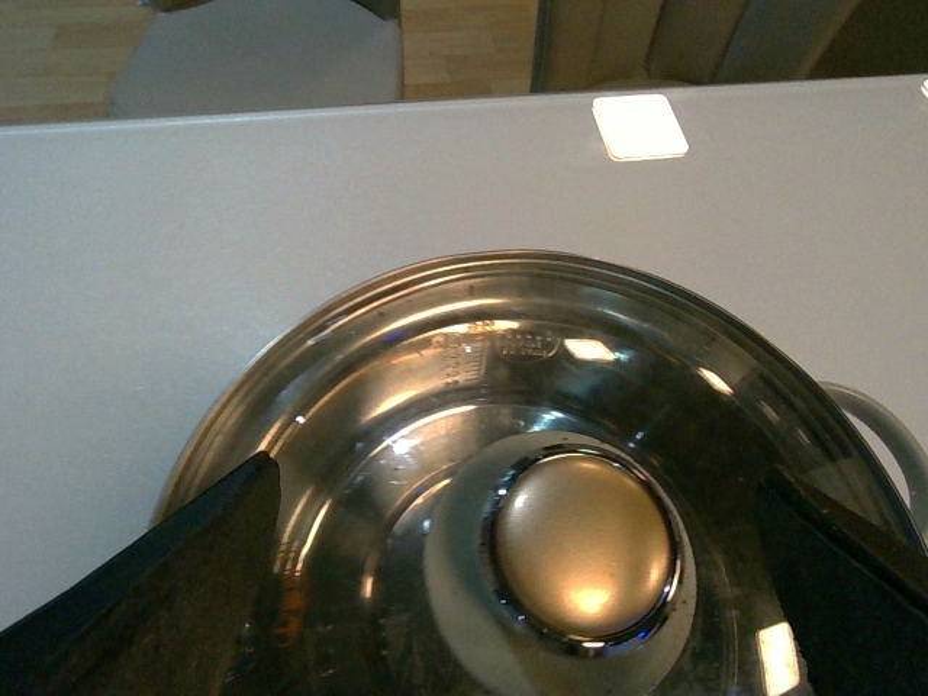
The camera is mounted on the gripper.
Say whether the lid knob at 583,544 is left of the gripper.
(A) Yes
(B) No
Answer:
B
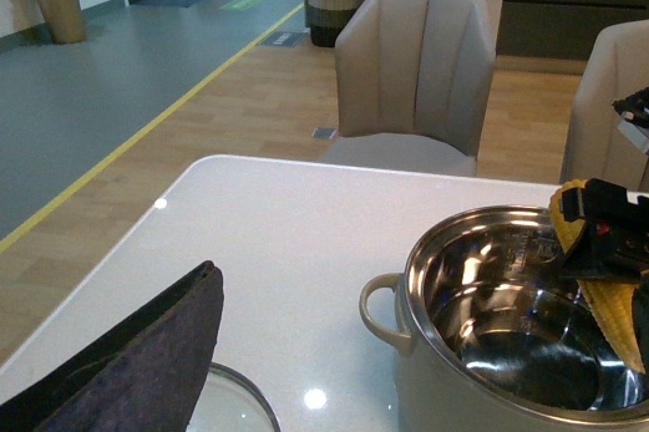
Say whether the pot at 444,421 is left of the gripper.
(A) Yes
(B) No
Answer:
B
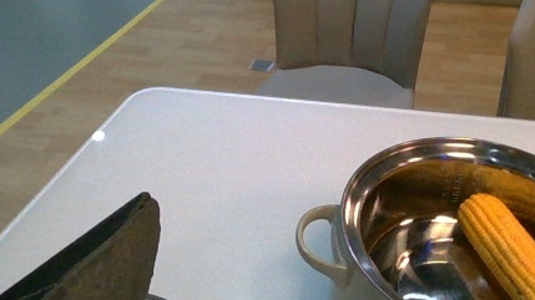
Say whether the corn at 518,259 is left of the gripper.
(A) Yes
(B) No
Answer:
B
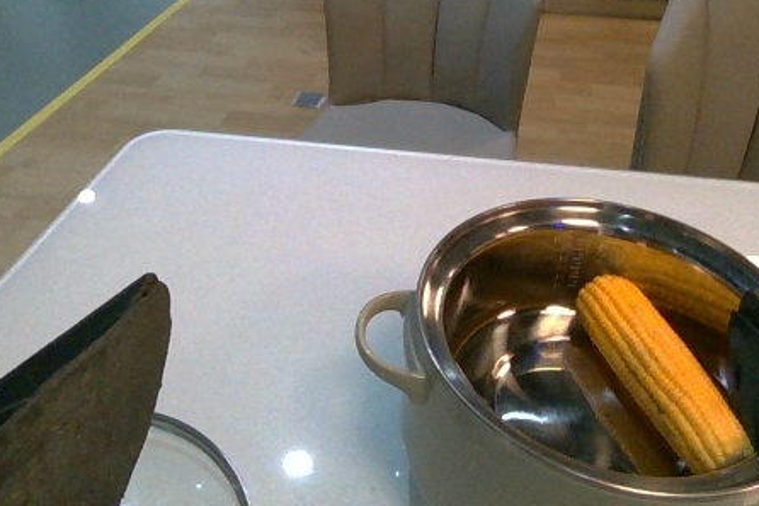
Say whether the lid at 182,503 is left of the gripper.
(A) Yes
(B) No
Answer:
A
